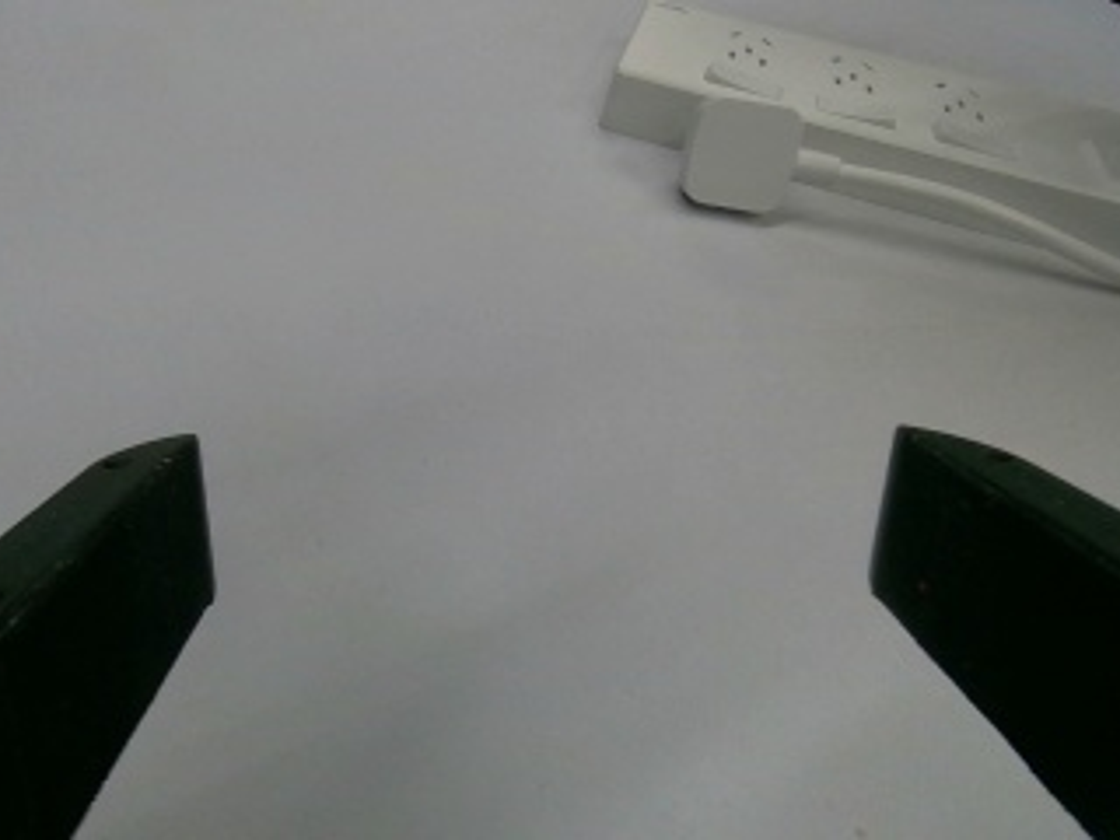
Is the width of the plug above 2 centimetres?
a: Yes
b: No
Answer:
a
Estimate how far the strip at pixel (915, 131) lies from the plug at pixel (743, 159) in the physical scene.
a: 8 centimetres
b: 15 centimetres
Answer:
a
